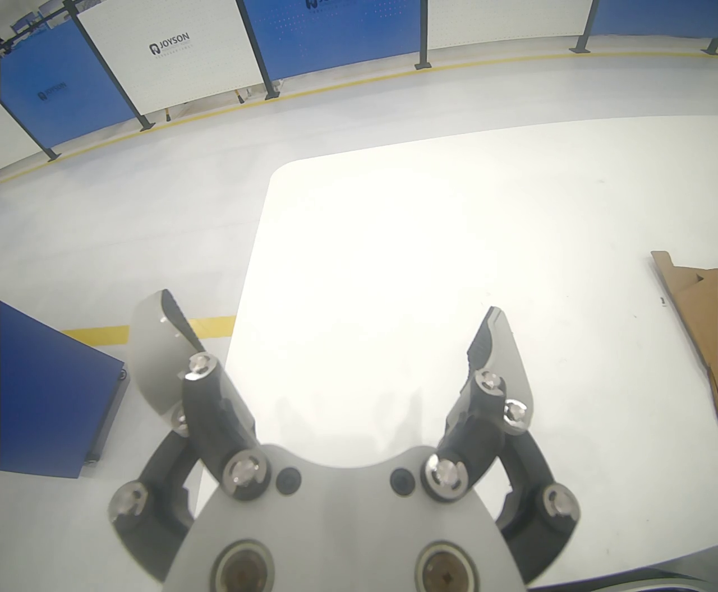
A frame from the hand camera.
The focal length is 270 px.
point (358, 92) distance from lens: 2.44m
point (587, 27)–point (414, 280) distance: 3.59m
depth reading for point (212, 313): 1.24m
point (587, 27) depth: 2.06m
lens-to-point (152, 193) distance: 2.01m
